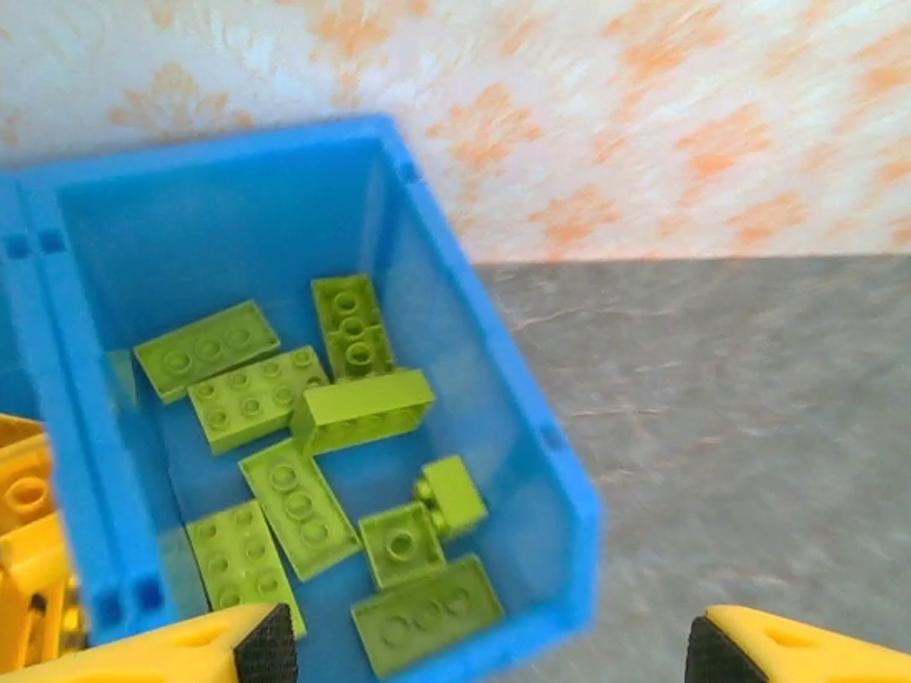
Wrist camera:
### To pick up the lime green brick at pixel [245, 403], how wide is it across (m)? Number only.
0.035

### If I'm looking through this camera, how far away is the lime green lego at pixel [233, 337] (m)? Number only.
0.338

### Work out how far the shorter green brick at pixel [403, 550] is from the lime green brick at pixel [245, 403]. (in m) Number only.
0.103

### Give me the longest visible dimension of the lime green brick at pixel [245, 403]. (in m) Number only.
0.062

